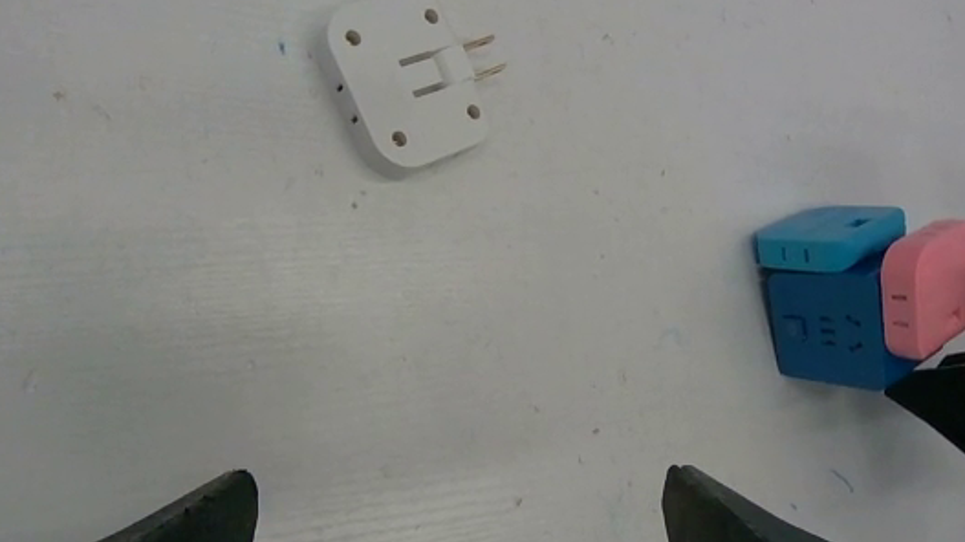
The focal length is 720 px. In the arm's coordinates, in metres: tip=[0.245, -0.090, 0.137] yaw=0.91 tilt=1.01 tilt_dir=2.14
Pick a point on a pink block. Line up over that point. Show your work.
Pink block: at (934, 268)
Where the gripper would land: (308, 448)
Gap right in the image ≈ 0.259 m
Gap up in the image ≈ 0.079 m
Image right, in the arm's axes = (cos(yaw), sin(yaw)) = (cos(0.91), sin(0.91)) = (0.614, 0.790)
Image up, in the arm's axes = (-sin(yaw), cos(yaw)) = (-0.790, 0.614)
Move = gap right * image right + gap up * image up = 0.259 * (0.614, 0.790) + 0.079 * (-0.790, 0.614) = (0.097, 0.253) m
New position = tip + move = (0.245, -0.090) + (0.097, 0.253) = (0.342, 0.163) m
Distance to move = sqrt(0.097^2 + 0.253^2) = 0.271 m
Lined up already (within 0.02 m)? 0.271 >= 0.02, so no
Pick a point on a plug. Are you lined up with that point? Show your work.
Plug: at (405, 77)
Where the gripper would land: (308, 448)
Gap right in the image ≈ 0.029 m
Gap up in the image ≈ 0.140 m
Image right, in the arm's axes = (cos(yaw), sin(yaw)) = (cos(0.91), sin(0.91)) = (0.614, 0.790)
Image up, in the arm's axes = (-sin(yaw), cos(yaw)) = (-0.790, 0.614)
Move = gap right * image right + gap up * image up = 0.029 * (0.614, 0.790) + 0.140 * (-0.790, 0.614) = (-0.093, 0.109) m
New position = tip + move = (0.245, -0.090) + (-0.093, 0.109) = (0.152, 0.019) m
Distance to move = sqrt((-0.093)^2 + 0.109^2) = 0.143 m
Lined up (within 0.02 m)? 0.143 >= 0.02, so no
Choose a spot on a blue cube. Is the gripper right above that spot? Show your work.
Blue cube: at (824, 315)
Where the gripper would land: (308, 448)
Gap right in the image ≈ 0.245 m
Gap up in the image ≈ 0.063 m
Image right, in the arm's axes = (cos(yaw), sin(yaw)) = (cos(0.91), sin(0.91)) = (0.614, 0.790)
Image up, in the arm's axes = (-sin(yaw), cos(yaw)) = (-0.790, 0.614)
Move = gap right * image right + gap up * image up = 0.245 * (0.614, 0.790) + 0.063 * (-0.790, 0.614) = (0.101, 0.232) m
New position = tip + move = (0.245, -0.090) + (0.101, 0.232) = (0.346, 0.142) m
Distance to move = sqrt(0.101^2 + 0.232^2) = 0.253 m
Lined up (within 0.02 m)? 0.253 >= 0.02, so no
